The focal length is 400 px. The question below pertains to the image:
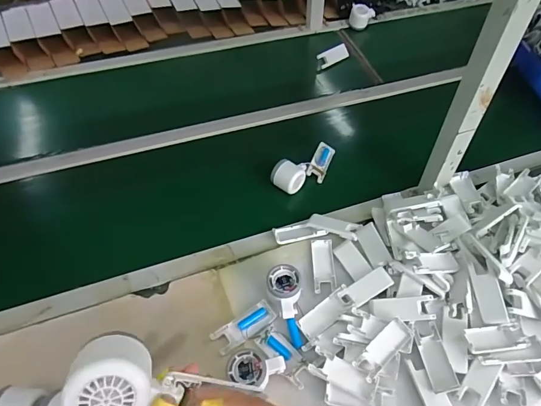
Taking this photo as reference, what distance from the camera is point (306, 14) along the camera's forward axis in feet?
3.692

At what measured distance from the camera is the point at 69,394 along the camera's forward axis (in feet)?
0.927

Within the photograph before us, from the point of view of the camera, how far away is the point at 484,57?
0.548 metres

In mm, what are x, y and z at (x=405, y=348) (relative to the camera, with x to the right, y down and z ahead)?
(210, 227, 607)

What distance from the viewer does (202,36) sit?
3.759ft

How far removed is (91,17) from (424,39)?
95.3cm

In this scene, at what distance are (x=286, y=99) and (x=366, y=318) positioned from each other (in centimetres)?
82.1

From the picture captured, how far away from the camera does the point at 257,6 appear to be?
3.750ft

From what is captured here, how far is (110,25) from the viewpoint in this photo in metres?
1.077

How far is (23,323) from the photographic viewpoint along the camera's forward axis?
655mm

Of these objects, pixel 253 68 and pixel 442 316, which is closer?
pixel 442 316

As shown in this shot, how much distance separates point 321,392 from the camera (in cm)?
58.6

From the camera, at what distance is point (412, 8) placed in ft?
3.908

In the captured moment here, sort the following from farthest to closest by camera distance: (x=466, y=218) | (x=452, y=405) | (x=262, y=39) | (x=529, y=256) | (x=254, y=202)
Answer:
(x=262, y=39)
(x=254, y=202)
(x=466, y=218)
(x=529, y=256)
(x=452, y=405)

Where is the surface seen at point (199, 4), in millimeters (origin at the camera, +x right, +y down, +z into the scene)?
(-196, -550, 1120)

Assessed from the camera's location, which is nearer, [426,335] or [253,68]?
[426,335]

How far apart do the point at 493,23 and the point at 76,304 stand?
0.758 m

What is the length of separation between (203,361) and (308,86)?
0.909 m

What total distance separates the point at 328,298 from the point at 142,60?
2.791 feet

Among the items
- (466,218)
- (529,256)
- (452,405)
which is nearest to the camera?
(452,405)

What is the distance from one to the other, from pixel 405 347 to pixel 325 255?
0.204 meters

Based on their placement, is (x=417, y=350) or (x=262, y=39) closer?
(x=417, y=350)

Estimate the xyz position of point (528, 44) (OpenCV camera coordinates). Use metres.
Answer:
(0.633, -0.389, 0.938)
